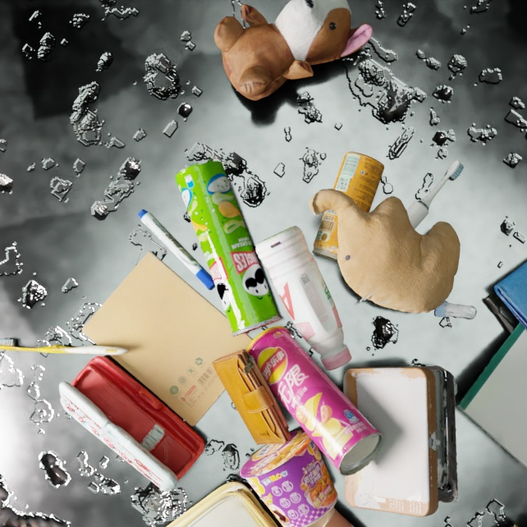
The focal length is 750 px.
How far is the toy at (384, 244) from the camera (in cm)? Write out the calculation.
Edge pixels: (314, 194), (448, 297)
Actual size across the line of sight: about 21.9 cm
Size in pixels = sqrt((448 - 314)^2 + (297 - 194)^2) = 169 px
Depth = focal length * actual size / size in pixels = 750 * 21.9 / 169 = 97.2 cm
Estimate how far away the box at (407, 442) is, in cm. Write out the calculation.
Edge pixels: (400, 367), (400, 514)
Actual size across the line of sight: about 18.7 cm
Size in pixels = 514 - 367 = 147 px
Depth = focal length * actual size / size in pixels = 750 * 18.7 / 147 = 95.4 cm
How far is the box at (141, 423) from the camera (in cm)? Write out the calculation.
Edge pixels: (77, 376), (189, 468)
Actual size across the line of sight: about 19.3 cm
Size in pixels = sqrt((189 - 77)^2 + (468 - 376)^2) = 145 px
Depth = focal length * actual size / size in pixels = 750 * 19.3 / 145 = 99.8 cm
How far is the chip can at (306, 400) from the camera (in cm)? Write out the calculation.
Edge pixels: (255, 337), (368, 463)
Actual size across the line of sight: about 21.6 cm
Size in pixels = sqrt((368 - 255)^2 + (463 - 337)^2) = 169 px
Depth = focal length * actual size / size in pixels = 750 * 21.6 / 169 = 95.9 cm
